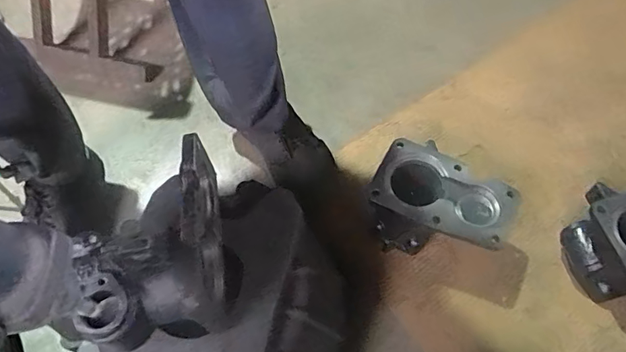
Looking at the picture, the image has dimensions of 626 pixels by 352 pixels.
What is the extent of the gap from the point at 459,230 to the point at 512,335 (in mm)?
182

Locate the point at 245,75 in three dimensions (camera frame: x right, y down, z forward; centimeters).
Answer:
(-9.2, -13.8, 65.8)

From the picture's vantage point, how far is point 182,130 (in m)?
0.854

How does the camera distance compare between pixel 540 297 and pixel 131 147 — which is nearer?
pixel 540 297

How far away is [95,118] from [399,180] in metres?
0.545

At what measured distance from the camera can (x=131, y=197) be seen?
77.7 centimetres

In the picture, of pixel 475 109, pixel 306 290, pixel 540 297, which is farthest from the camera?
pixel 475 109

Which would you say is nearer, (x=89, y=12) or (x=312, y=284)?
(x=312, y=284)

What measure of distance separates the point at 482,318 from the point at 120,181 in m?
0.603

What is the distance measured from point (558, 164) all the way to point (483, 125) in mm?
140

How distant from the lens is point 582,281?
66.0cm

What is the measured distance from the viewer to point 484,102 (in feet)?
2.786

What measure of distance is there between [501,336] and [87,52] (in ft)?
2.808

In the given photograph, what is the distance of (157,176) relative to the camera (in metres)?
0.813

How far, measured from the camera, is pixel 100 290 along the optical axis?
1.359 feet

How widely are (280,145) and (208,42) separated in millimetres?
188

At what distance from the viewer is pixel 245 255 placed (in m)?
0.538

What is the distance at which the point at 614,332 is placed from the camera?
628mm

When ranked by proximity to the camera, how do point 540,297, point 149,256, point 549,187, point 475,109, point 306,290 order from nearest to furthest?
point 149,256 → point 306,290 → point 540,297 → point 549,187 → point 475,109

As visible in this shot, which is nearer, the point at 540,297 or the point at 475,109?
the point at 540,297

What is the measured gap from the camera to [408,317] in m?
0.667

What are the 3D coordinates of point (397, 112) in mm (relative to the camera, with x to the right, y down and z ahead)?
(155, -116, 850)

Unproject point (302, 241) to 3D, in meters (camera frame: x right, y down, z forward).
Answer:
(-0.012, 0.077, 0.560)
